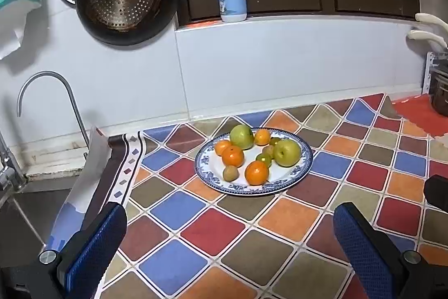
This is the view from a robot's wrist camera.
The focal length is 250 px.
**What distance is the pan at (129, 8) from the camera at? [centimetres]**
It's about 41.7cm away.

**How wide is the green apple at (285, 150), so I know how far to open the claw? [centimetres]**
Somewhere near 4.8cm.

**In the actual world, the tap at (43, 73) is how far from the green apple at (285, 150)? [centimetres]**
Estimated: 46.9cm.

**Tell me how far into the scene the tap at (43, 73) sits, measured from the camera. [centimetres]**
Close to 36.2cm.

